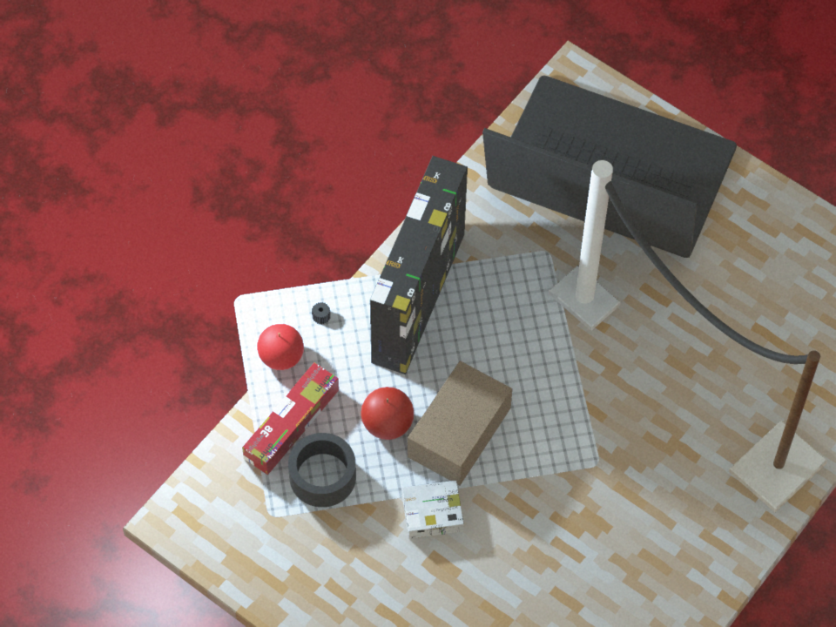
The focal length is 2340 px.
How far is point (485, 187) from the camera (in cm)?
377.8
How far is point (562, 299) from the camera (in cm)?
366.1
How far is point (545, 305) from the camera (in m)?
3.672
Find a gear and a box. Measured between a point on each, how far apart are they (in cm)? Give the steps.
Gear: at (320, 313), depth: about 363.7 cm
Box: at (459, 422), depth: about 349.5 cm
Difference in the image plane: about 26.8 cm
Depth difference = 363.7 - 349.5 = 14.2 cm
Distance = sqrt(difference in the image plane^2 + depth difference^2) = sqrt(26.8^2 + 14.2^2) = 30.3 cm
